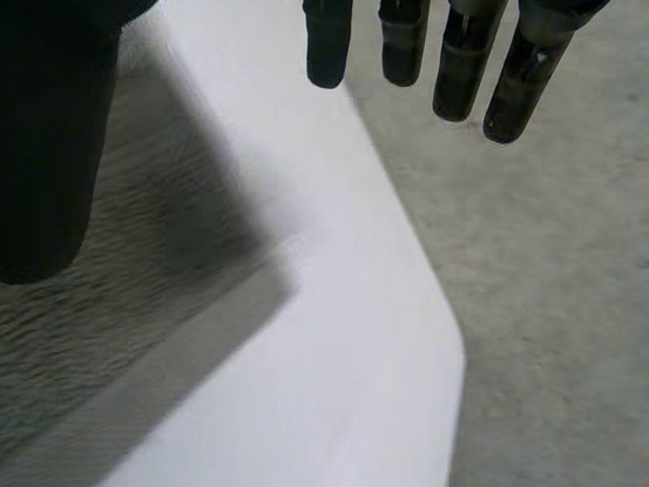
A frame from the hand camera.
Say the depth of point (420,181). approx. 53.8 cm
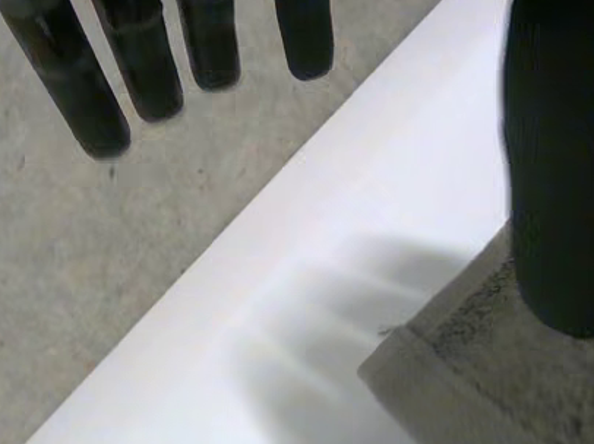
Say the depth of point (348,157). approx. 42.4 cm
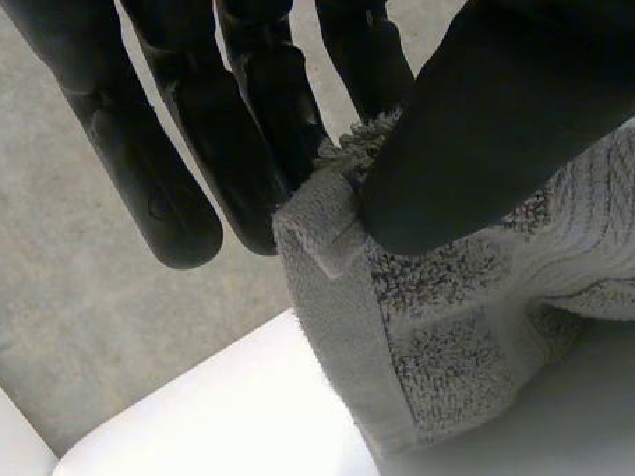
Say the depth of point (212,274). approx. 65.5 cm
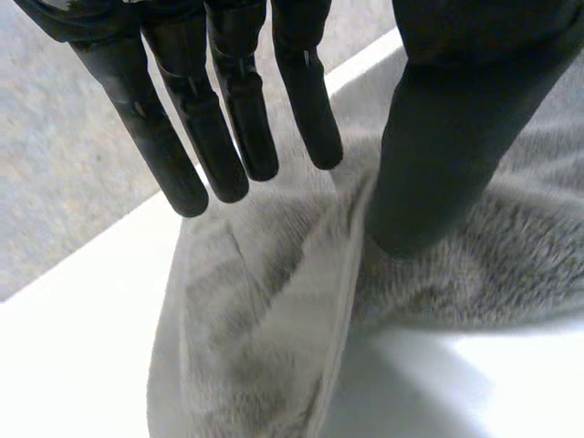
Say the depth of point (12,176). approx. 51.9 cm
